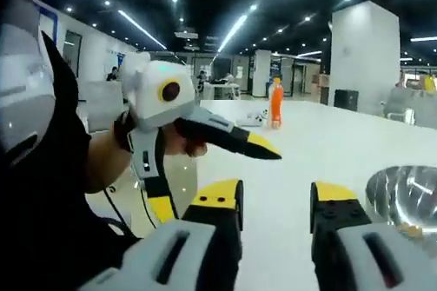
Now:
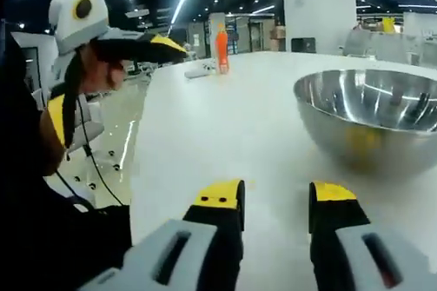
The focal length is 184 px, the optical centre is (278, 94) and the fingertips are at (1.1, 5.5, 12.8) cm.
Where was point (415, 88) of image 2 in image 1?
out of view
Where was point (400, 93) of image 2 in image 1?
out of view
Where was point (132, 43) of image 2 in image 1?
[223, 134]
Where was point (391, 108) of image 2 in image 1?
[429, 202]
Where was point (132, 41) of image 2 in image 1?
[223, 132]
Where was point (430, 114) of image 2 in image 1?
out of view
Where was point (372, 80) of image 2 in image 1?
[420, 178]
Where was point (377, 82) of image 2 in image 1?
[424, 181]
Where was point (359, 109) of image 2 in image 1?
[406, 205]
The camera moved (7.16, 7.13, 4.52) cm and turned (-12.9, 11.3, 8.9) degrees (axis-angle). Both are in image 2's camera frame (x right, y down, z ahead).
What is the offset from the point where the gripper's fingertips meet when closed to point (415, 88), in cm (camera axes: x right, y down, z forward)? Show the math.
In image 1: out of view, so can't triangulate
Depth by eye: about 18.8 cm
Right of the camera: about 17.7 cm
Down from the camera: about -0.8 cm
From the fingertips = (right, down, depth) - fingertips = (17.7, -0.8, 18.8) - (1.1, 5.5, 12.8) = (16.6, -6.3, 6.0) cm
Would the fingertips close on that exact spot? no
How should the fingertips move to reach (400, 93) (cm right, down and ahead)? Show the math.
In image 1: out of view, so can't triangulate
Depth by eye: about 20.0 cm
Right of the camera: about 15.9 cm
Down from the camera: about -0.1 cm
From the fingertips = (right, down, depth) - fingertips = (15.9, -0.1, 20.0) - (1.1, 5.5, 12.8) = (14.8, -5.6, 7.2) cm
Would the fingertips close on that exact spot? no
